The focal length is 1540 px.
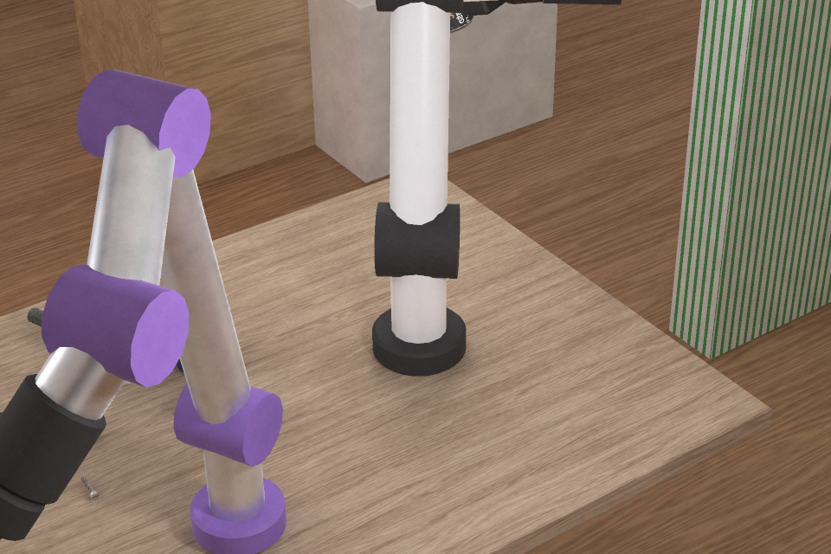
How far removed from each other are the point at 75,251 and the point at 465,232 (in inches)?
55.90

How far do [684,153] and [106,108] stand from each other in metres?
2.538

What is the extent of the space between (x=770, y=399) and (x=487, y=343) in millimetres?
1108

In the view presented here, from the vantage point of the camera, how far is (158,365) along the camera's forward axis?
47.16 inches

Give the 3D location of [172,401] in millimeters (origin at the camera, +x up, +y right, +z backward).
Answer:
(-150, -293, -1863)

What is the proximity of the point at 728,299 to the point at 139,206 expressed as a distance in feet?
6.166

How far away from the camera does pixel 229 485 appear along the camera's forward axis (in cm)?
160.7

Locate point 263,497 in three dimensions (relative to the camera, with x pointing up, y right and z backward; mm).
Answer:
(-236, -163, -1653)

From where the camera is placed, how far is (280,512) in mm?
1650

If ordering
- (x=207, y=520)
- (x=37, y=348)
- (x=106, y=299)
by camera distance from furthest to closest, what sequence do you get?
(x=37, y=348) → (x=207, y=520) → (x=106, y=299)

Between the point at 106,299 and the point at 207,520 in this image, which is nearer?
the point at 106,299

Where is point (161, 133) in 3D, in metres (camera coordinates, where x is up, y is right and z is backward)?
(0.119, -0.210, -1.276)

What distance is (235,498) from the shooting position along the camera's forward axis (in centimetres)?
161.7

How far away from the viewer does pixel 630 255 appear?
129.93 inches

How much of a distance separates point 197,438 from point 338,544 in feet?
0.666

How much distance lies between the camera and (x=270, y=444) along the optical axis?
160.2 cm

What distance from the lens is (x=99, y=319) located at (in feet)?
3.831

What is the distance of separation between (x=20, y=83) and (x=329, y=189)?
3.270 ft

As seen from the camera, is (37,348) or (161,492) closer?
(161,492)

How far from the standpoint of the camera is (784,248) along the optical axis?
2957mm

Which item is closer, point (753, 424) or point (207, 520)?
point (207, 520)

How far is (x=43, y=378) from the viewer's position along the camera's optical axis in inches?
46.88

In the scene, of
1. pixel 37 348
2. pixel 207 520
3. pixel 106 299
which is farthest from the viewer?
pixel 37 348
